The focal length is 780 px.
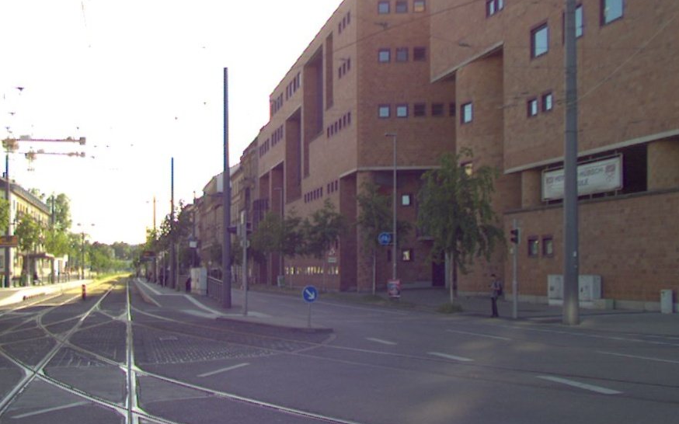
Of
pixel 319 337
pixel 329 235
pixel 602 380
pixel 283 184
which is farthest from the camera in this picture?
pixel 283 184

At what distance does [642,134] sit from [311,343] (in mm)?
22642

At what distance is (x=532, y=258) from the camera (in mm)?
39458

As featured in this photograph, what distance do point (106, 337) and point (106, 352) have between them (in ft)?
9.91

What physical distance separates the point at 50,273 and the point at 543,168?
52.9 m

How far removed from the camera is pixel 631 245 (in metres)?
33.1

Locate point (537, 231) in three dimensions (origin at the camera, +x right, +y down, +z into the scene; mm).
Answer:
(9220, 983, 39195)

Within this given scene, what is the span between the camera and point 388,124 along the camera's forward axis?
2185 inches

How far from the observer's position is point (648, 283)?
32.0 meters

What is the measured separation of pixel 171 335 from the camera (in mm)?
15202

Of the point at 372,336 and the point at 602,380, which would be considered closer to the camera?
the point at 602,380

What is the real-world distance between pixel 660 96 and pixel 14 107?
23878mm

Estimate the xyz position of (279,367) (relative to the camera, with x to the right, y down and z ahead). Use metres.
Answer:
(-0.82, 2.03, 10.33)

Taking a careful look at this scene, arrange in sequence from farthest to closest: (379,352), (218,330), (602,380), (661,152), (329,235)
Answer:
1. (329,235)
2. (661,152)
3. (218,330)
4. (379,352)
5. (602,380)

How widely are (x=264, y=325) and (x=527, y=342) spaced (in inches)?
239

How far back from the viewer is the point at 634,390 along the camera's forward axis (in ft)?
29.5

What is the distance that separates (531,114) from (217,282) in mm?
17158

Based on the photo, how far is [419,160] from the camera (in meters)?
55.4

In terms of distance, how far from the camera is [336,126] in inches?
2405

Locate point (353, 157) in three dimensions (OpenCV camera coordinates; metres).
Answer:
(0.83, -3.71, 55.92)

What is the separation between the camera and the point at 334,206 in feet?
177

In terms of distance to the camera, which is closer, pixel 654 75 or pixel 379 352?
pixel 379 352

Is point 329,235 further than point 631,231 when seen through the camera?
Yes
